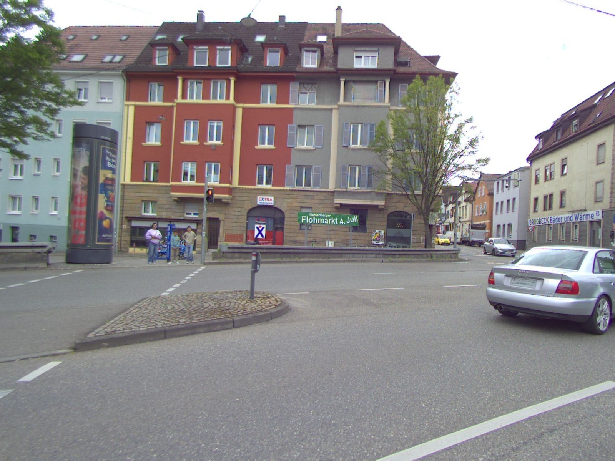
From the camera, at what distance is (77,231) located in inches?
541

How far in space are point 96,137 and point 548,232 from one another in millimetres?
42181

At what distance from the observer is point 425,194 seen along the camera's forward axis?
2451cm

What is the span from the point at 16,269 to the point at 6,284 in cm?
267

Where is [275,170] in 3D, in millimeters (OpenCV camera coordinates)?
(-2611, -4787, 31521)

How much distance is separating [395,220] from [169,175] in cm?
1902

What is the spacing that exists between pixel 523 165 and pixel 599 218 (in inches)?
728

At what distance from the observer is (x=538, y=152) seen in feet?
139

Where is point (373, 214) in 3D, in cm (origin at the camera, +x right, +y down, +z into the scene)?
(536, -128, 3032)

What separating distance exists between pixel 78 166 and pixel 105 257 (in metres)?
3.24

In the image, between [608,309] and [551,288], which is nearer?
[551,288]

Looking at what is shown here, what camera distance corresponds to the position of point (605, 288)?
6052 mm

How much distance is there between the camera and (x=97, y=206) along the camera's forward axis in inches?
552

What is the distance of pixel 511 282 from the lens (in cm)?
600

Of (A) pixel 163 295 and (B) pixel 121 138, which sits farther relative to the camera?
(B) pixel 121 138

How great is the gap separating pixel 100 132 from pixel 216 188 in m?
17.2

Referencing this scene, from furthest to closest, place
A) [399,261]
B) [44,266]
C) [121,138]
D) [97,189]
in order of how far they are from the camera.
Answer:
[121,138] > [399,261] > [97,189] > [44,266]

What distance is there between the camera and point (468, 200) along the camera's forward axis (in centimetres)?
7038

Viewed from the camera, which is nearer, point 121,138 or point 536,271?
point 536,271

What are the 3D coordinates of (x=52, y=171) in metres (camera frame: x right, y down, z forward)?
(-22.10, -4.87, 33.93)

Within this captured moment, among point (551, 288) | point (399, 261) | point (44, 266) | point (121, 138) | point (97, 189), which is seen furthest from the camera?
point (121, 138)

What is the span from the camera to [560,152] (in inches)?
1491

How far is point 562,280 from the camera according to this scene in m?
5.48
